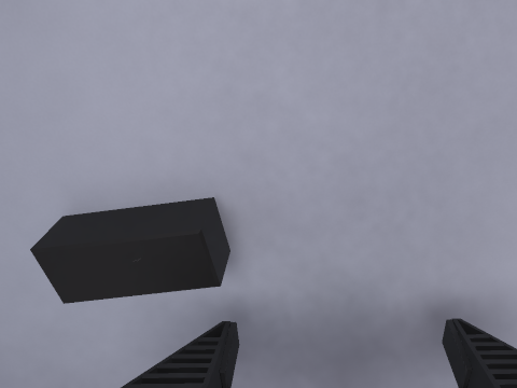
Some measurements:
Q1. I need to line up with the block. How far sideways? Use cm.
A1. I'd say 6.8 cm left.

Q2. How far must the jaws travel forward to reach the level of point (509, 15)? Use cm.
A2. Looks like 1.8 cm.

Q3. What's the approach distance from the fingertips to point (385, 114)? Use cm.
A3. That'd be 1.9 cm.

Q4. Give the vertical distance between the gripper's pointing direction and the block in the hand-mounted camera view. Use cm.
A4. Jog 3.8 cm up.

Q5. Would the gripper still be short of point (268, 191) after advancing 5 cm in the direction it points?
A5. no

